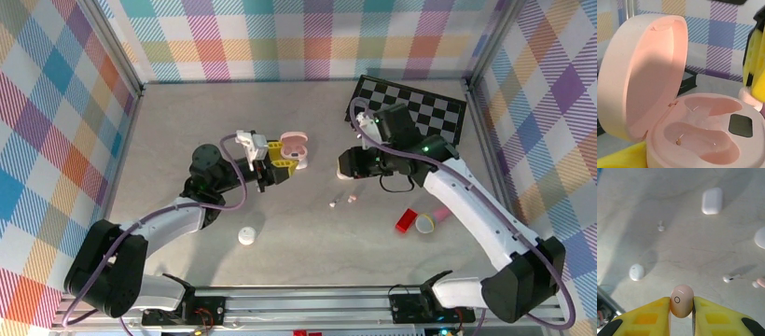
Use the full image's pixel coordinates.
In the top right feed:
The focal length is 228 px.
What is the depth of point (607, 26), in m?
0.739
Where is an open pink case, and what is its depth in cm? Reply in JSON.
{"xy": [704, 150], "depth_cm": 6.8}
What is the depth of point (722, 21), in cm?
73.9
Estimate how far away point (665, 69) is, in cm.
9.9
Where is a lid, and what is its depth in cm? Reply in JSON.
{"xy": [641, 73], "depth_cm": 8.1}
